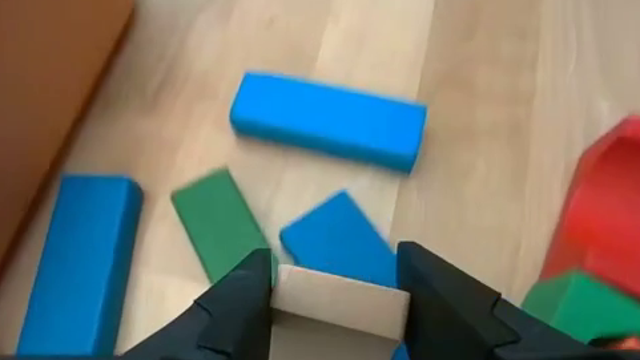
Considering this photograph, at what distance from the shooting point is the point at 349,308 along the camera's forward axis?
0.089 meters

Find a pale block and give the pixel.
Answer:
[339, 304]

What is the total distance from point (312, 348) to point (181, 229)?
0.089m

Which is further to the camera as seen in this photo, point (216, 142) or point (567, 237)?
point (216, 142)

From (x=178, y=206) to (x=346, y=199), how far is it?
63 millimetres

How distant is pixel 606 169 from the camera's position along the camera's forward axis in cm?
16.0

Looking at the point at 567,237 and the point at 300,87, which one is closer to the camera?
the point at 567,237

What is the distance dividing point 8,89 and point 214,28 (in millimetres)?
98

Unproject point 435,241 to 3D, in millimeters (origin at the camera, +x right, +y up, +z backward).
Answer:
(44, -23, -167)

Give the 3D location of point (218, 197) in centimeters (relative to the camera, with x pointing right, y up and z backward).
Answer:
(-3.8, -0.7, -16.0)

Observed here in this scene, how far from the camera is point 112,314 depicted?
0.148 meters

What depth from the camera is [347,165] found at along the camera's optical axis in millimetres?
180

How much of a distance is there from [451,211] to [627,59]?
10.9cm

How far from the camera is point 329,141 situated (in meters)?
0.171

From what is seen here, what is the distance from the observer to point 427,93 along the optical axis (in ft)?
0.634

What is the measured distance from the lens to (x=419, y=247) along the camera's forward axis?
0.337 feet

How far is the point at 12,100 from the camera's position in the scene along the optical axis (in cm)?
14.3

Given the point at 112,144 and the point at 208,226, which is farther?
the point at 112,144
